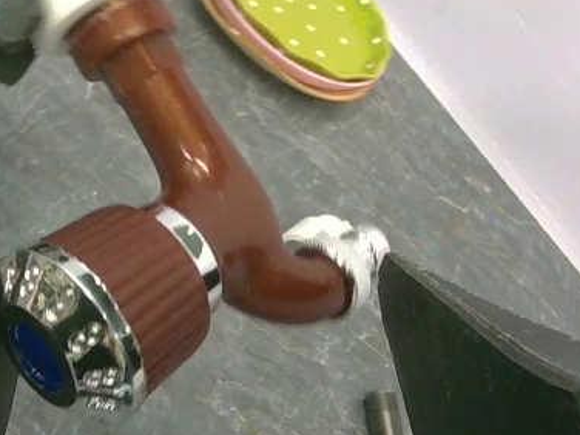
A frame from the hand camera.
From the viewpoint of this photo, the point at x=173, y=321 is 11.5 centimeters away.
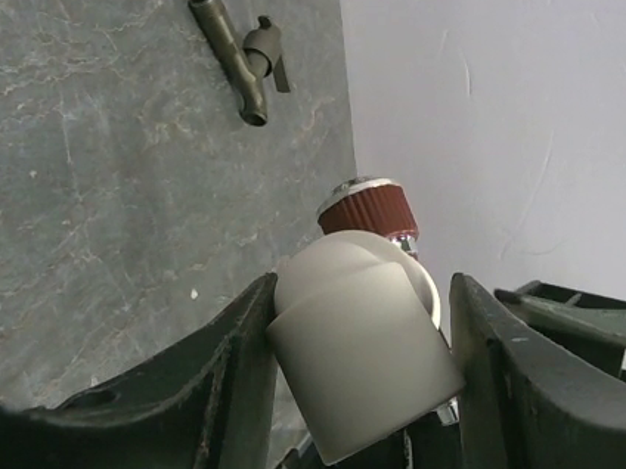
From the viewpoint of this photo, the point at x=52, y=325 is 25.2 centimeters away.
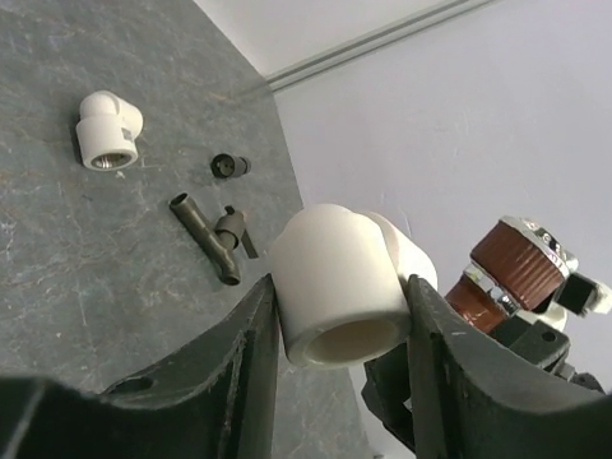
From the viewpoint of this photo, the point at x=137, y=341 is 37.0 centimeters away.
